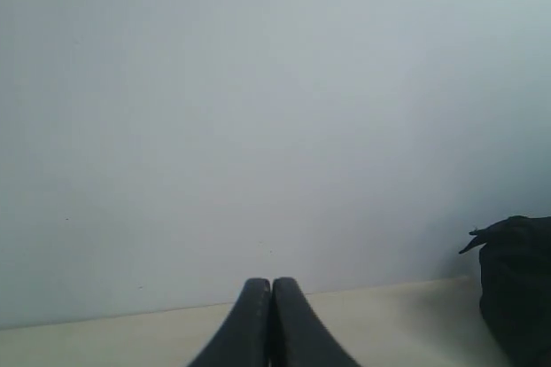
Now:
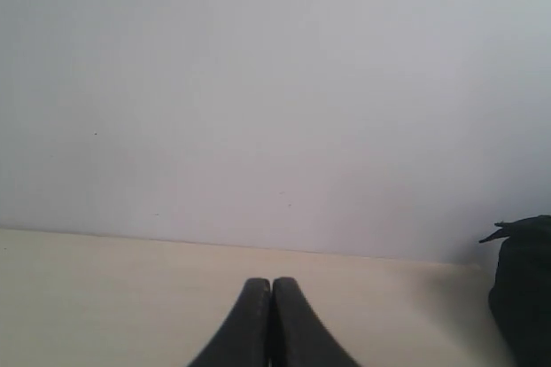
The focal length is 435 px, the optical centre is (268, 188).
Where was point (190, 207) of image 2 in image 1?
[172, 271]
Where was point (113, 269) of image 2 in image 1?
[103, 350]
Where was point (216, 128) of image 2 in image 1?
[185, 189]
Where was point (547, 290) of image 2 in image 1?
[528, 291]
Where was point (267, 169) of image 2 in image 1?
[242, 220]
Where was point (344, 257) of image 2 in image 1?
[333, 292]
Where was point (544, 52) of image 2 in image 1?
[478, 66]
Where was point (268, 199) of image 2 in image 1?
[248, 249]
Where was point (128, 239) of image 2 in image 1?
[115, 315]
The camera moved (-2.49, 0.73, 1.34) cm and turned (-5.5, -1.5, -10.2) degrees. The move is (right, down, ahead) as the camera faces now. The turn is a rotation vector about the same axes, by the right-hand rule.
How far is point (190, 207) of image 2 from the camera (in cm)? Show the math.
Match in image 1: (172, 271)
Lens distortion: small
With the camera's turn undone = (172, 271) rotated by (5.5, 1.5, 10.2) degrees = (176, 211)
Disparity in x = 176 - 190 = -14 px
Pixels from centre = 176 - 268 = -92 px
Depth = (focal length × move right - pixels from centre × move ahead) / disparity = (435 × (-2.49) - (-92) × 1.34) / (-14) = (-1083.15 - (-123.28)) / (-14) = -959.87 / (-14) = 68.6 cm
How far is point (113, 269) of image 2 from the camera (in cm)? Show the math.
Match in image 1: (103, 350)
Lens distortion: small
With the camera's turn undone = (103, 350) rotated by (5.5, 1.5, 10.2) degrees = (99, 274)
Disparity in x = 99 - 113 = -14 px
Pixels from centre = 99 - 268 = -169 px
Depth = (focal length × move right - pixels from centre × move ahead) / disparity = (435 × (-2.49) - (-169) × 1.34) / (-14) = (-1083.15 - (-226.46)) / (-14) = -856.69 / (-14) = 61.2 cm
